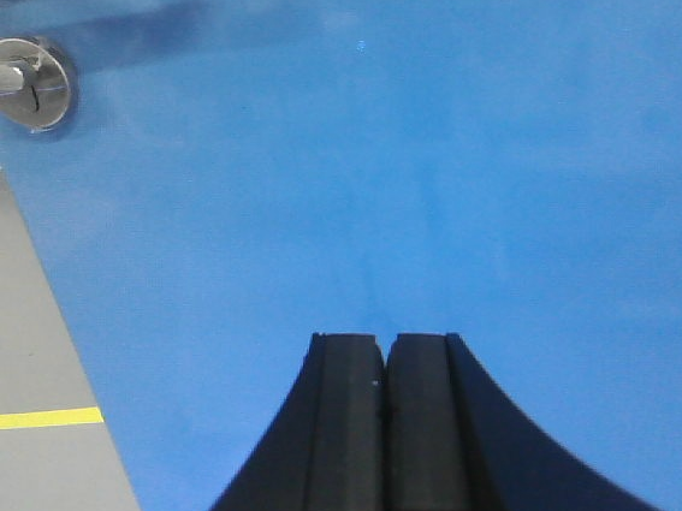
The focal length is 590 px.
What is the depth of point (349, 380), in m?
0.10
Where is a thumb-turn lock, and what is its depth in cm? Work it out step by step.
Pixel: (35, 84)
Edges: (38, 40), (38, 131)
Size in the image = 131 - 40 = 91 px
Real size ~ 5.6 cm
Depth = focal length * real size / size in the image = 590 * 5.6 / 91 = 36.3 cm
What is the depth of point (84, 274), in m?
0.42
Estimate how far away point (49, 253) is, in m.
0.42
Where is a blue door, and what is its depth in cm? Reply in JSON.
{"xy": [457, 167], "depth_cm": 36.4}
